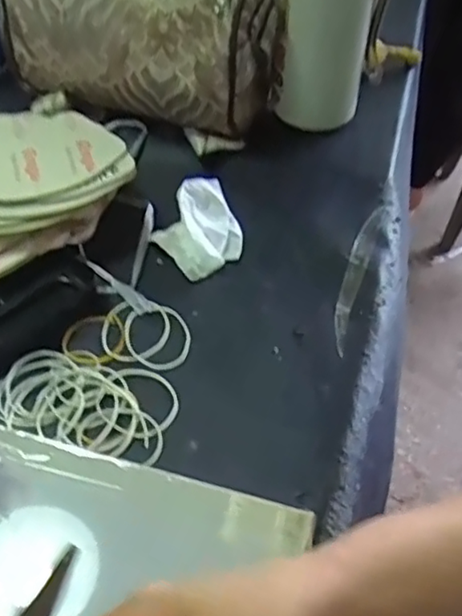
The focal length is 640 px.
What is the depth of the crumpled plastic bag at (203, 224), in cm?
52.4
